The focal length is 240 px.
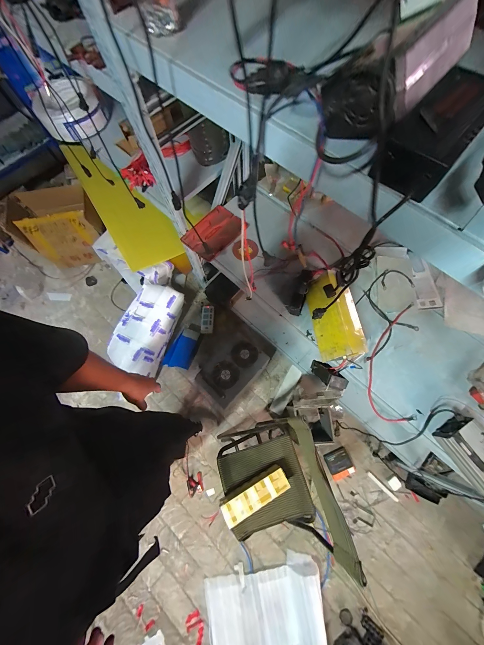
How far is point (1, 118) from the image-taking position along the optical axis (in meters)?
1.372

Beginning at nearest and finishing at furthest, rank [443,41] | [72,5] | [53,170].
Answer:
[443,41] < [72,5] < [53,170]

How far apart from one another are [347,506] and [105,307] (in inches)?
70.93

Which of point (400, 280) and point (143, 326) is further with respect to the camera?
point (143, 326)

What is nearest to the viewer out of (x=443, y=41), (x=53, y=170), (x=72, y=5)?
(x=443, y=41)

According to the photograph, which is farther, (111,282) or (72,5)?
(111,282)

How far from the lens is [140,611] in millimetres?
1082

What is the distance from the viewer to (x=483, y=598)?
1.052m

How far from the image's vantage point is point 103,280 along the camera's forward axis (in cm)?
164.8

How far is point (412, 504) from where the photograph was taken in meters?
1.172

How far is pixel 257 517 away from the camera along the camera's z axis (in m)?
0.869

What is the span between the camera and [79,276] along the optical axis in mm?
1745

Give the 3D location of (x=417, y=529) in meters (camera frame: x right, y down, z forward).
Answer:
(0.857, 1.011, 1.151)

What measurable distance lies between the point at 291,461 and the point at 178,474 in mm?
680

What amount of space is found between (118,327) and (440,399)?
4.666 feet

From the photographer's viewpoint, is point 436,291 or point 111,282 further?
point 111,282

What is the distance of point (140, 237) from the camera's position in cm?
149.4

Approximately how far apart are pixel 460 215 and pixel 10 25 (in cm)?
146.6

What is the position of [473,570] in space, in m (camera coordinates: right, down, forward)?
(1.072, 1.150, 1.090)

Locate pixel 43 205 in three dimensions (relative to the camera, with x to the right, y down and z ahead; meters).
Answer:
(-1.264, -0.745, 1.497)

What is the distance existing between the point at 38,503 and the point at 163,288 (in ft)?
3.924

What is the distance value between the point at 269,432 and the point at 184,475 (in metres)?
0.502

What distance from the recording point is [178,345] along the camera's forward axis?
1433mm
